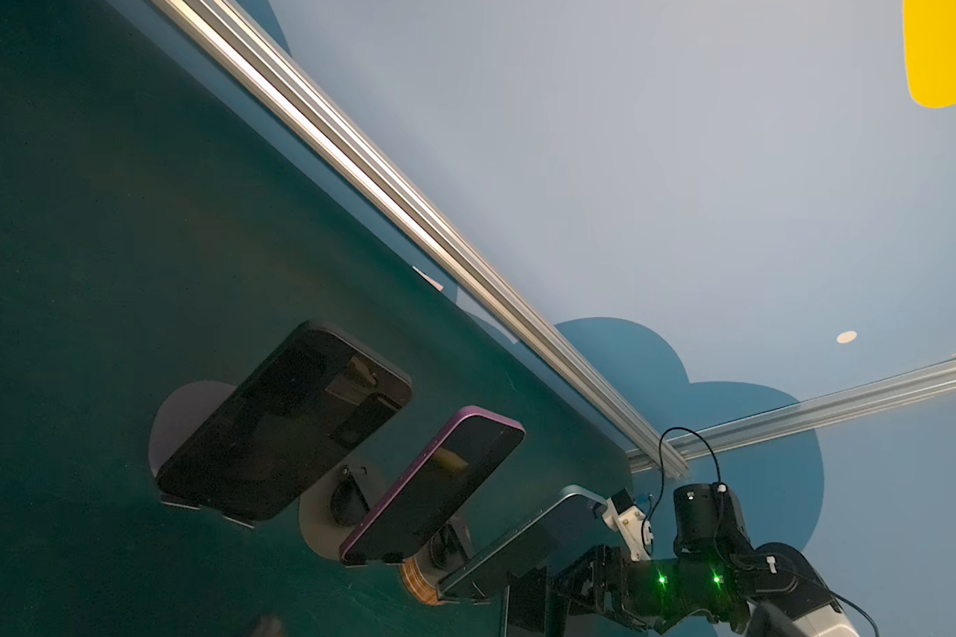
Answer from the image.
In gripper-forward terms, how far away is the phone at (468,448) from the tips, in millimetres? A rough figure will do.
188 mm or so.
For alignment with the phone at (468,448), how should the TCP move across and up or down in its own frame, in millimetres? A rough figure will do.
You'd move 28 mm left and 94 mm down.
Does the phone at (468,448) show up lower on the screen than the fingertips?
No.
